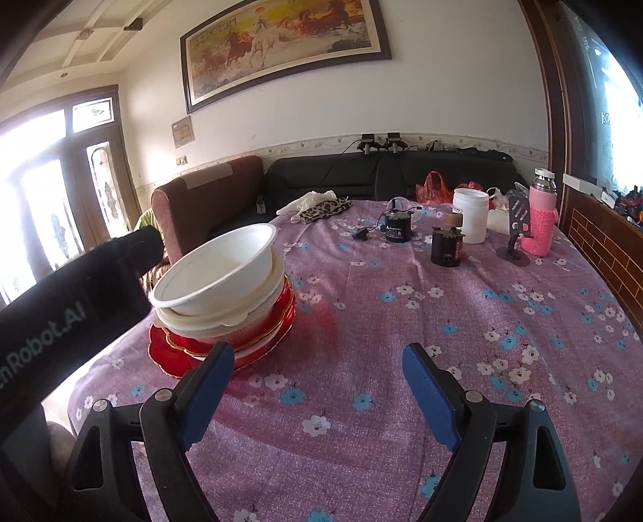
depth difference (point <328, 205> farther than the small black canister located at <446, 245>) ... 12.8 inches
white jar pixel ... <470, 214>
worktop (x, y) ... <402, 313>
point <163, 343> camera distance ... 10.6 inches
